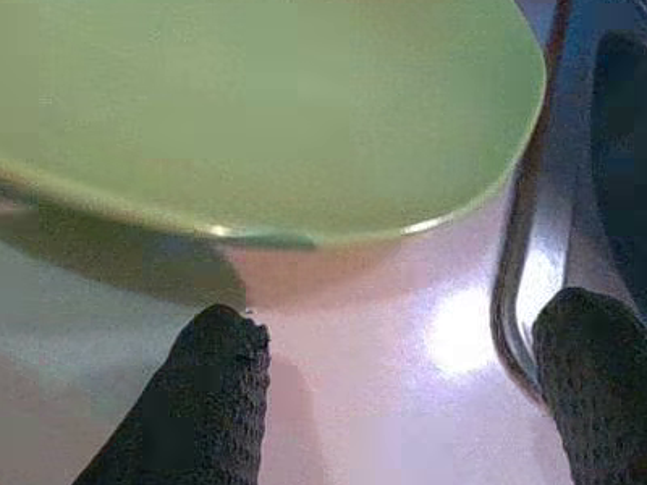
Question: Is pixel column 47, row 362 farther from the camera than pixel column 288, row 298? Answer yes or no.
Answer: no

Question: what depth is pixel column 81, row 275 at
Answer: approx. 11.1 cm

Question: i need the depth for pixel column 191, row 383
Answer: approx. 7.8 cm

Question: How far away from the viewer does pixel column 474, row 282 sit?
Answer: approx. 16.5 cm

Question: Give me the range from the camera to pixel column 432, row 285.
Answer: approx. 15.6 cm

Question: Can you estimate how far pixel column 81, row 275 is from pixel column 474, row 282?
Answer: approx. 9.6 cm

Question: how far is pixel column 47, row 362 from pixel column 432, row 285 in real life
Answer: approx. 8.8 cm

